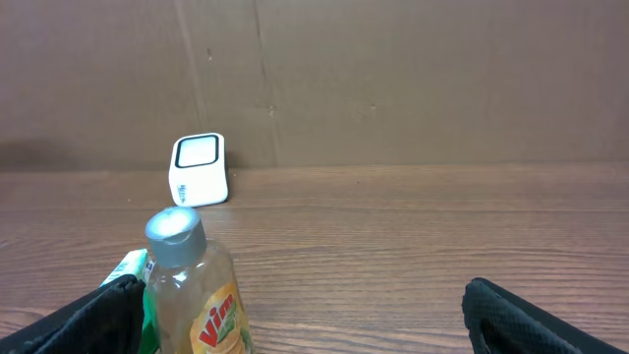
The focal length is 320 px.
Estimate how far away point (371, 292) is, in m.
0.34
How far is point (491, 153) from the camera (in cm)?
58.5
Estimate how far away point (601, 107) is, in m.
0.52
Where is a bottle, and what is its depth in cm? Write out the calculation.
Position in the image: (193, 286)
Edges: (150, 294), (234, 275)
Apparent size = sqrt((234 - 150)**2 + (294 - 275)**2) = 86 px
Real size ~ 5.1 cm
Distance = focal length * real size / apparent size = 320 * 5.1 / 86 = 19.0 cm
